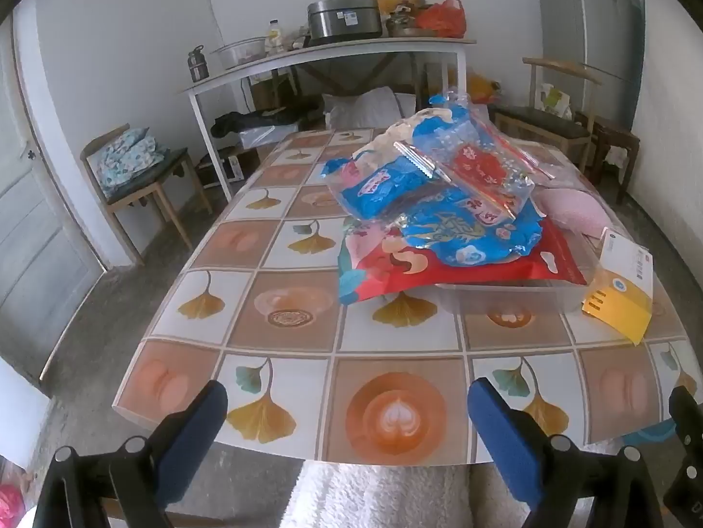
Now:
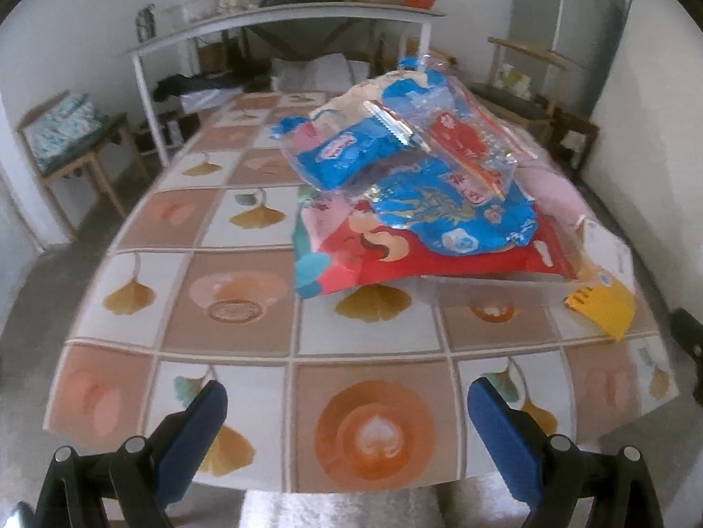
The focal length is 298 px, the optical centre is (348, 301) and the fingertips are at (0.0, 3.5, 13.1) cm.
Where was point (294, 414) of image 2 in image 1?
[331, 396]
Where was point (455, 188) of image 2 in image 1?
[471, 211]
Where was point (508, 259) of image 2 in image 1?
[512, 268]
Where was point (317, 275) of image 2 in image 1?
[355, 287]
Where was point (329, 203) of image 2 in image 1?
[367, 230]
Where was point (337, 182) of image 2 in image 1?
[373, 213]
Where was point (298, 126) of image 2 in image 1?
[342, 165]
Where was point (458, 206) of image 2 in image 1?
[470, 227]
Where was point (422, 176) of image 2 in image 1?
[444, 203]
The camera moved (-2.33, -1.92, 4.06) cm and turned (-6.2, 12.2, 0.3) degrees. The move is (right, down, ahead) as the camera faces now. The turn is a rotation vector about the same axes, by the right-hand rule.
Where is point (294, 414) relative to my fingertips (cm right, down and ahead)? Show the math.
Match in image 1: (331, 396)
Lens distortion: small
With the camera's turn undone = (331, 396) rotated by (6.2, -12.2, -0.3) degrees = (267, 364)
Disparity in y = 364 − 414 = -50 px
Pixels from centre = 364 − 301 = 63 px
Depth = (focal length × move down − pixels from centre × move ahead) / disparity = (298 × (-1.92) − 63 × 4.06) / (-50) = (-572.16 − 255.78) / (-50) = -827.94 / (-50) = 16.6 cm
Right of the camera ≈ -3.2 cm
Down from the camera ≈ 6.7 cm
Offset = (right, down, depth) − fingertips = (-3.2, 6.7, 16.6) − (0.0, 3.5, 13.1) = (-3.2, 3.2, 3.5) cm
Between the fingers? no
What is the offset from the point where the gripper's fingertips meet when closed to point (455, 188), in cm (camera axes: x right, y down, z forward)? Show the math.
Match in image 1: (471, 211)
Lens distortion: large, but it mostly cancels out here
With the camera's turn undone = (471, 211) rotated by (6.2, -12.2, -0.3) degrees = (404, 181)
Disparity in x = 404 − 455 = -51 px
Pixels from centre = 404 − 348 = 56 px
Depth = (focal length × move right − pixels from centre × move ahead) / disparity = (298 × (-2.33) − 56 × 4.06) / (-51) = (-694.34 − 227.36) / (-51) = -921.7 / (-51) = 18.1 cm
Right of the camera ≈ 7.2 cm
Down from the camera ≈ -7.6 cm
Offset = (right, down, depth) − fingertips = (7.2, -7.6, 18.1) − (0.0, 3.5, 13.1) = (7.2, -11.1, 5.0) cm
Between the fingers? no
